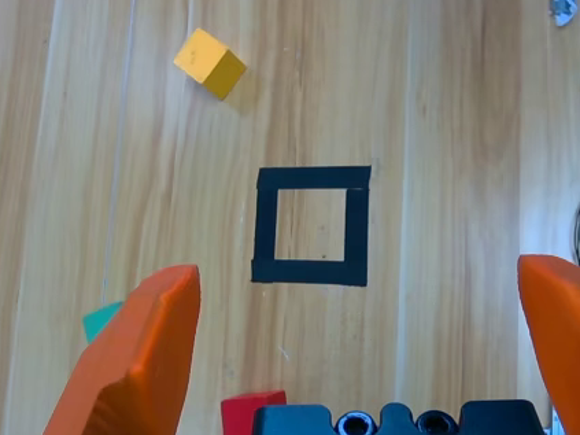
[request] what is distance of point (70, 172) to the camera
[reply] 22.3 in
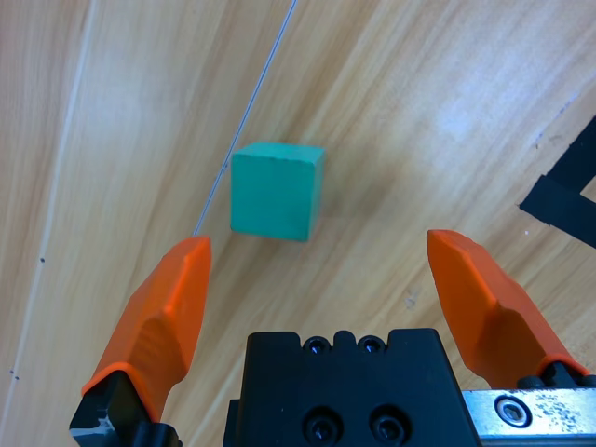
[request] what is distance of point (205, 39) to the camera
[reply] 7.6 in
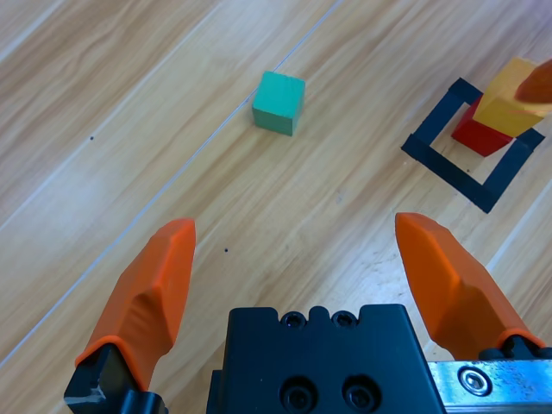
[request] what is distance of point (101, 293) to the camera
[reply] 12.7 in
